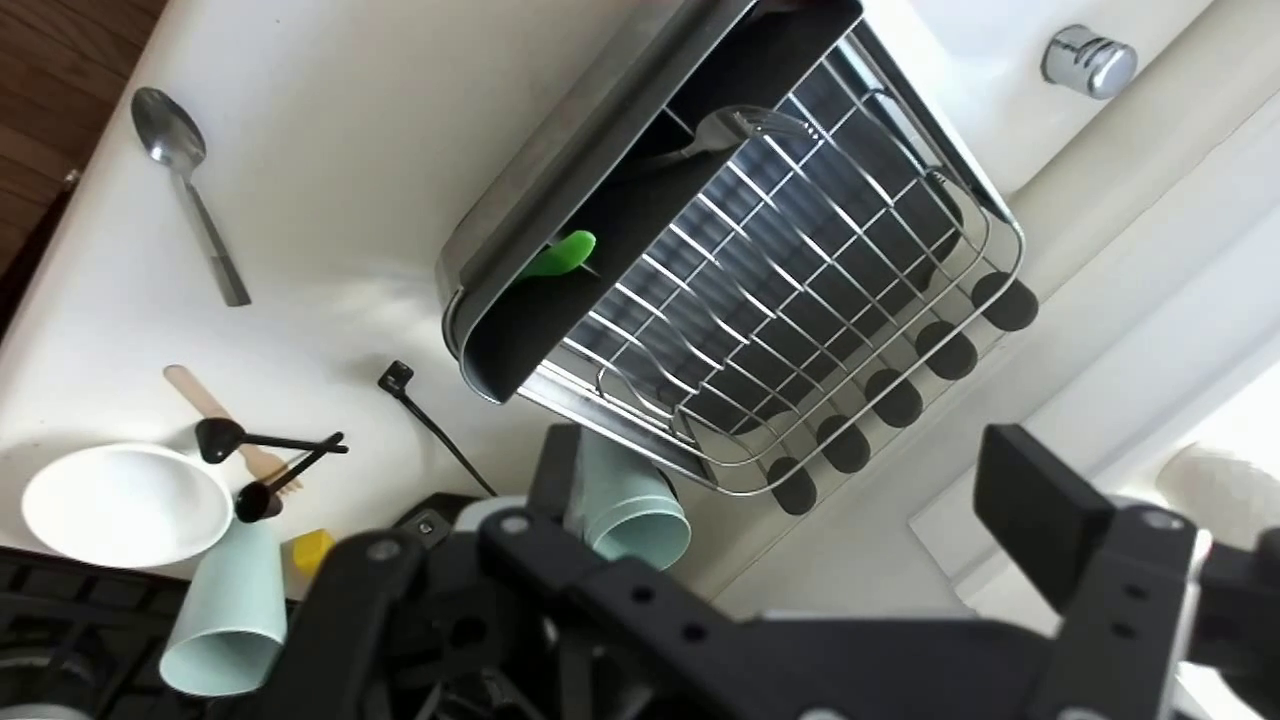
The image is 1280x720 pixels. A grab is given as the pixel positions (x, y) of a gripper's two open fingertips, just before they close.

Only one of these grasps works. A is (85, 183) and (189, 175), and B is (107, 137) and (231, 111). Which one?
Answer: B

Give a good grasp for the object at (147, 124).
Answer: [[127, 132], [217, 122]]

